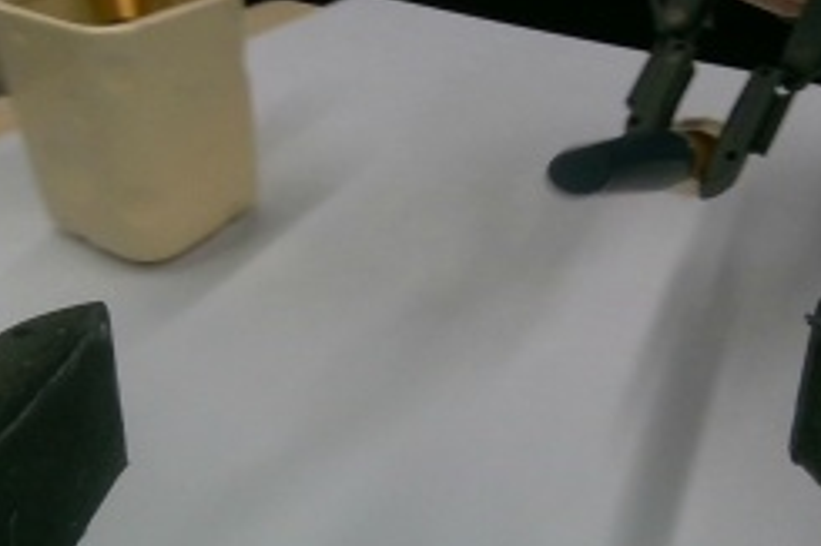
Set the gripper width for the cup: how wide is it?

9.4 centimeters

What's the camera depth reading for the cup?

27.3 centimeters

